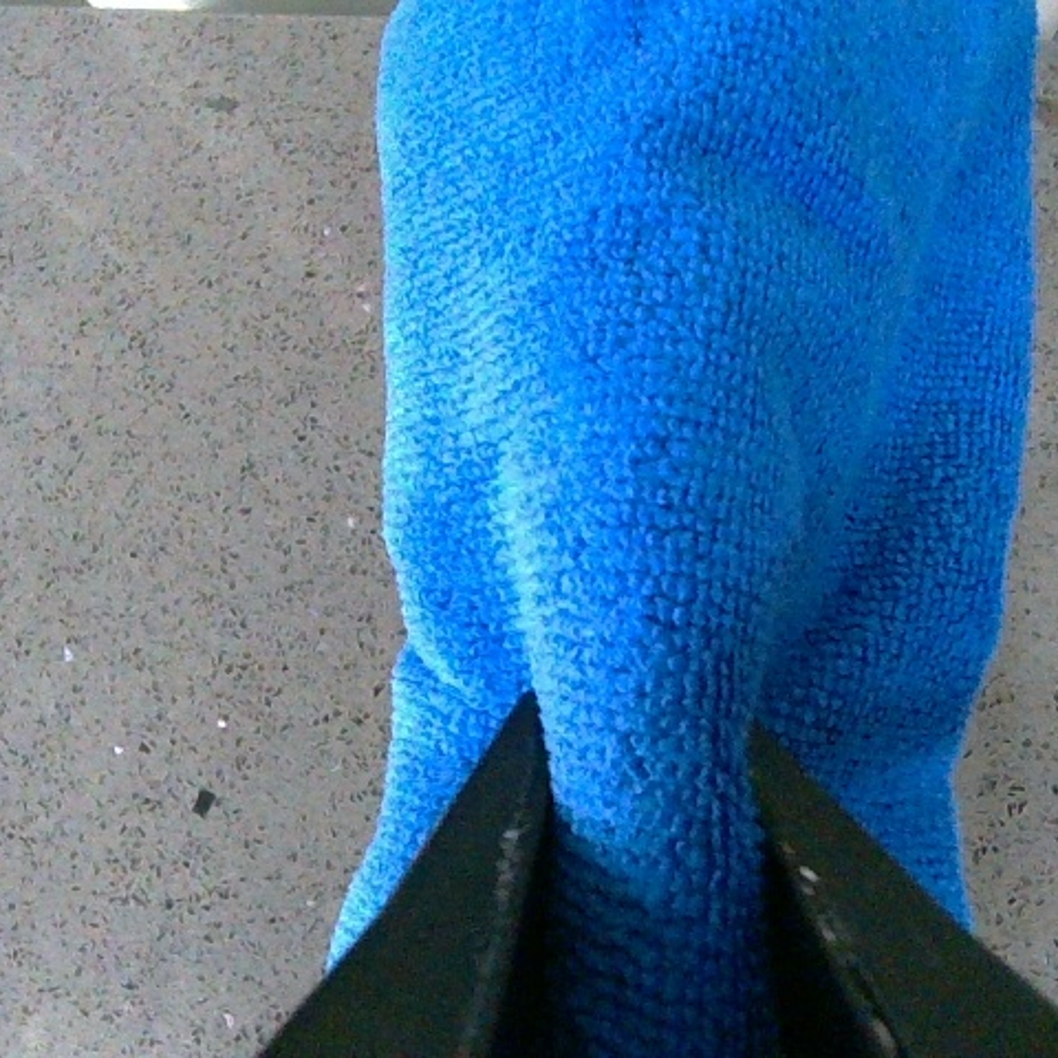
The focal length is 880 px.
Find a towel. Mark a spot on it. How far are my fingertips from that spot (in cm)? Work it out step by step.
Where the fingertips would meet: at (612, 727), depth ≈ 10.2 cm
Towel: at (713, 395), depth ≈ 8.1 cm
Forward = object depth - fingertip depth = 8.1 - 10.2 = -2.1 cm
Right of the fingertips ≈ 0.7 cm
Down from the fingertips ≈ -3.5 cm
Distance = sqrt(forward^2 + right^2 + down^2) = sqrt((-2.1)^2 + 0.7^2 + (-3.5)^2) = 4.1 cm
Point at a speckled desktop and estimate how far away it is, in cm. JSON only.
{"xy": [73, 483], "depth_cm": 28.5}
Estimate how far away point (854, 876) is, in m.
0.07
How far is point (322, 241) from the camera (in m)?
0.29
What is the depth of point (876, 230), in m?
0.11
